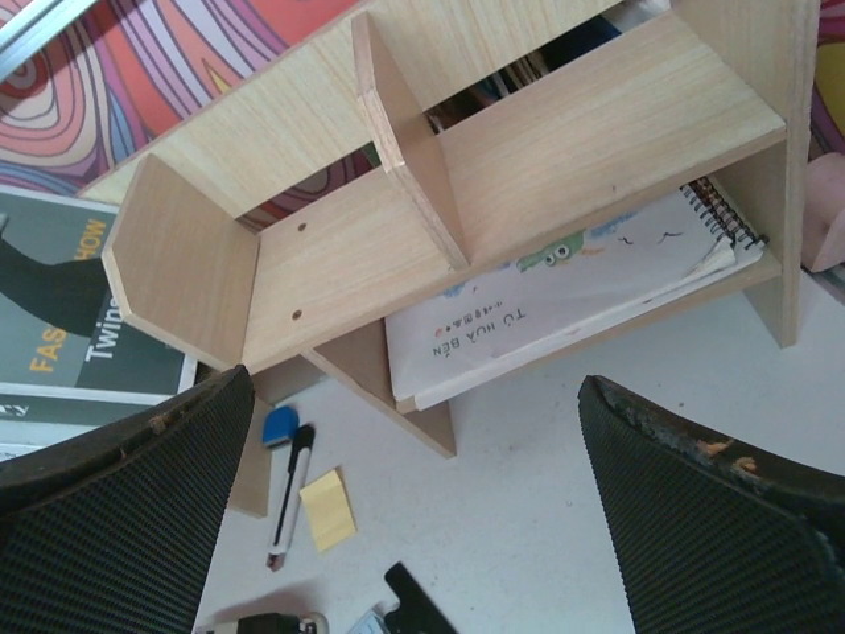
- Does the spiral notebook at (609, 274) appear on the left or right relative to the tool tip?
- right
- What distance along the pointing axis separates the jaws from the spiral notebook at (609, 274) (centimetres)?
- 20.4 centimetres
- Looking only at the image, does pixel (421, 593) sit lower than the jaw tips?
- yes
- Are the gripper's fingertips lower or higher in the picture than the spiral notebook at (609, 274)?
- lower
